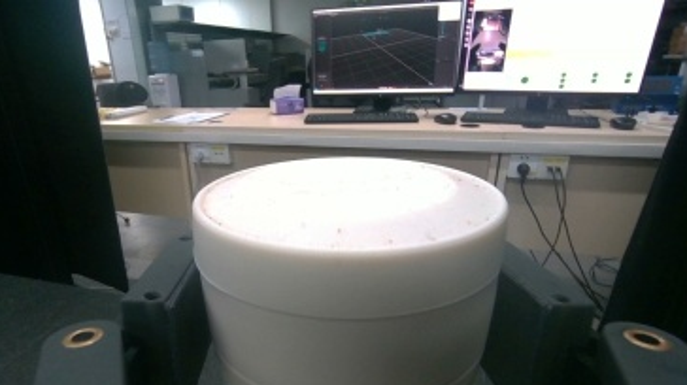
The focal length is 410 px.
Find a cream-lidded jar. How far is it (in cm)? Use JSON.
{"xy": [350, 284], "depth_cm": 5.7}
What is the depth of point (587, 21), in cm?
134.1
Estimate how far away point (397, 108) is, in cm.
177.7
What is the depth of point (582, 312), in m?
0.068
